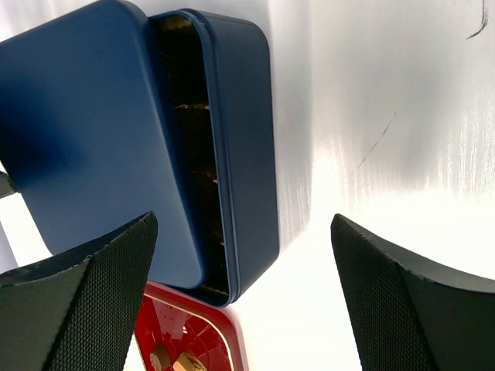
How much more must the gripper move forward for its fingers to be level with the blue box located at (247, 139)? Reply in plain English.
Still 2.1 inches.
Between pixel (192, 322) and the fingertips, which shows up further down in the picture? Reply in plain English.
In the picture, pixel (192, 322) appears further down.
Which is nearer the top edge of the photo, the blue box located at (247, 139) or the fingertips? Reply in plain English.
The blue box located at (247, 139) is closer to the top edge than the fingertips.
